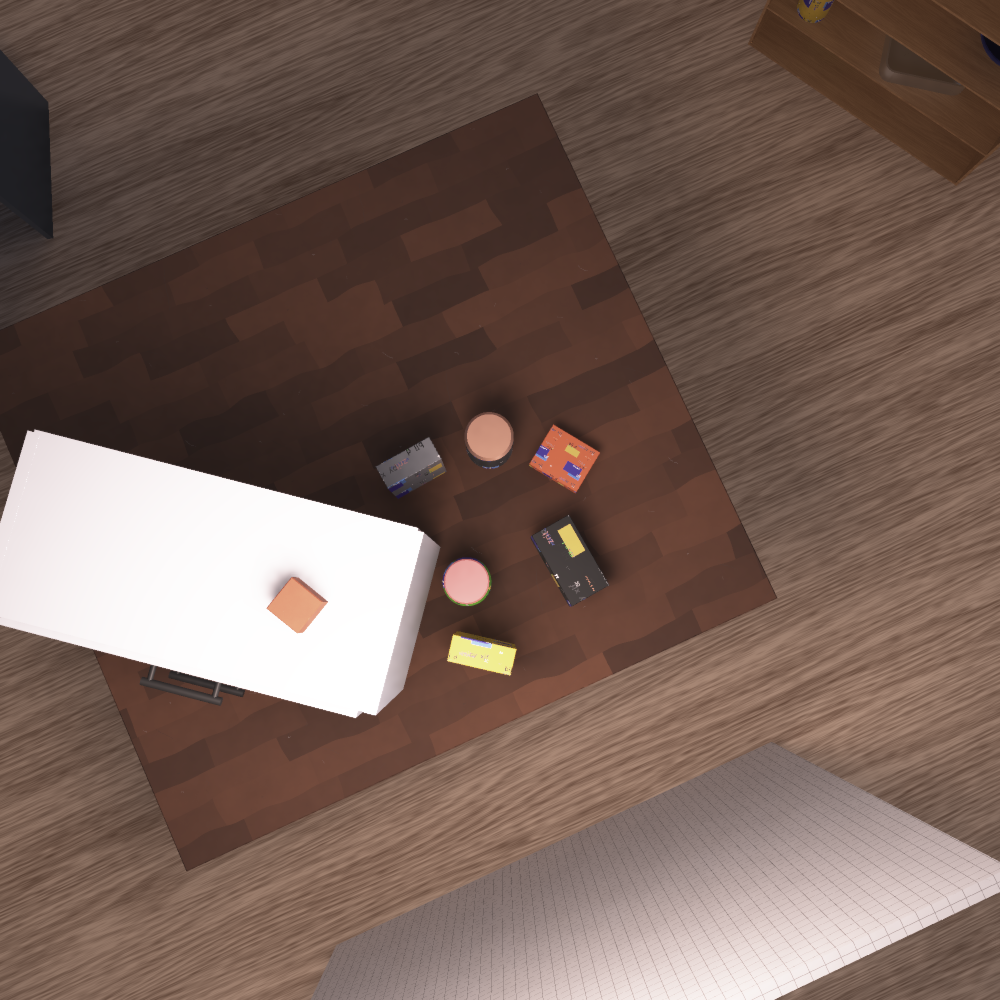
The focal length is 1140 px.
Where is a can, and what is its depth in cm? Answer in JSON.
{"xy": [489, 440], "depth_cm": 170.3}
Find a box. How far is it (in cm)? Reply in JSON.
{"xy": [569, 561], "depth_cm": 172.5}
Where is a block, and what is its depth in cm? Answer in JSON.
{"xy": [297, 605], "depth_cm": 134.9}
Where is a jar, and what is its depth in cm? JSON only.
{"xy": [467, 581], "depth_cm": 167.8}
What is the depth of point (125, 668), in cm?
178.3
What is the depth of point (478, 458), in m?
1.705
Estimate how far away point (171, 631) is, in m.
1.394
